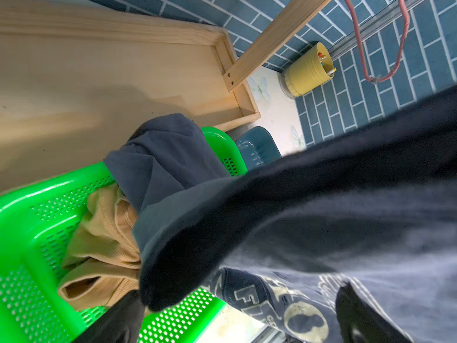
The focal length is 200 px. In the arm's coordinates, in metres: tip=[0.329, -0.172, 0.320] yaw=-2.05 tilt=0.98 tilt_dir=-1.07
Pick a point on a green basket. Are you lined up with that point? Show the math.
Green basket: at (15, 236)
Where the gripper would land if lowered straight down: (127, 260)
Error right in the picture ~ -0.113 m
Error up in the picture ~ 0.028 m
Picture right, in the arm's axes = (cos(yaw), sin(yaw)) = (cos(-2.05), sin(-2.05)) = (-0.461, -0.887)
Picture up, in the arm's axes = (-sin(yaw), cos(yaw)) = (0.887, -0.461)
Move = error right * picture right + error up * picture up = -0.113 * (-0.461, -0.887) + 0.028 * (0.887, -0.461) = (0.077, 0.087) m
Goal = tip + move = (0.329, -0.172) + (0.077, 0.087) = (0.406, -0.085) m
Length of the move = sqrt(0.077**2 + 0.087**2) = 0.116 m
Lined up (within 0.02 m)? 0.116 >= 0.02, so no
